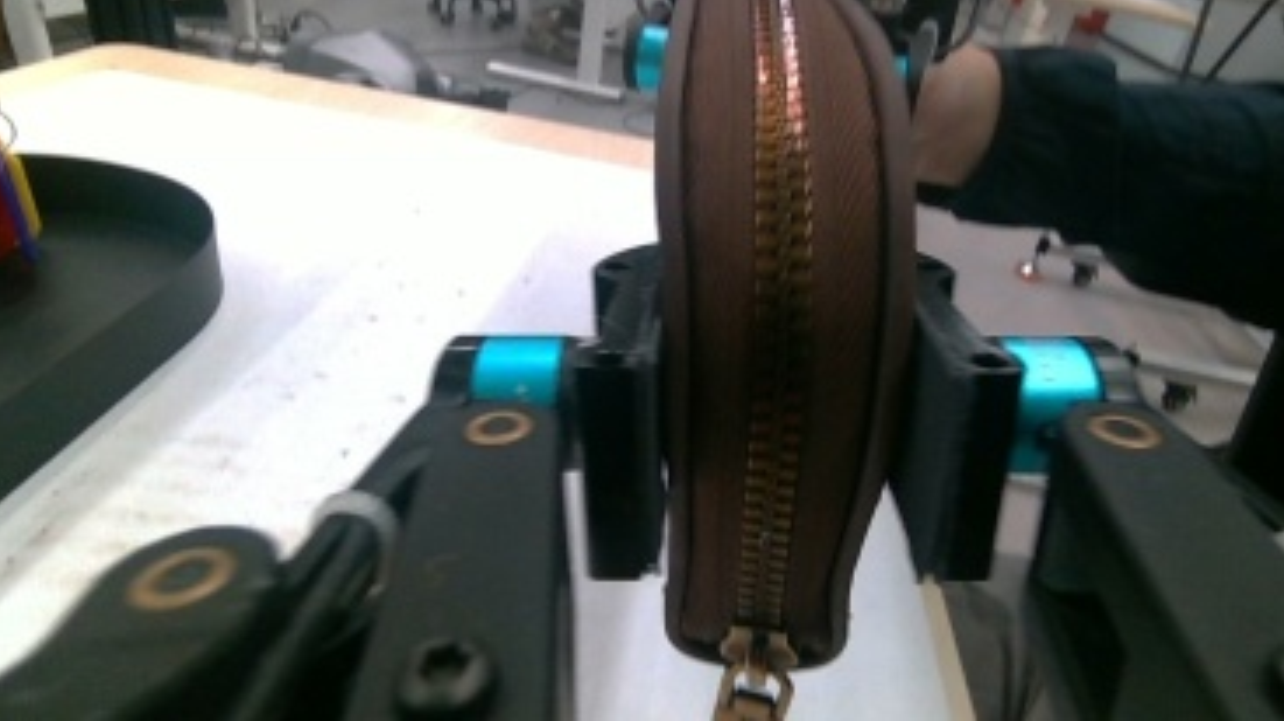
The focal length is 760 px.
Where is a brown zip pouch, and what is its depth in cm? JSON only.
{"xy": [785, 117], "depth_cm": 8.5}
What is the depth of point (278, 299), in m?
0.323
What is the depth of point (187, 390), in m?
0.269
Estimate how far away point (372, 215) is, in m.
0.401
